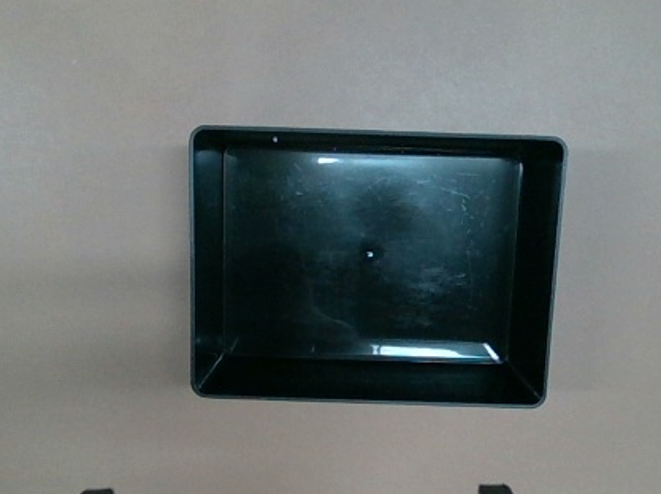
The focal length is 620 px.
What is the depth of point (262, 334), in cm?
64.5
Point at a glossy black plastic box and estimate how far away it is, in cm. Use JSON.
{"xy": [374, 266], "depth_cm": 63.2}
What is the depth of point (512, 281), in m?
0.63
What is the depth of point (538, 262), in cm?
57.1
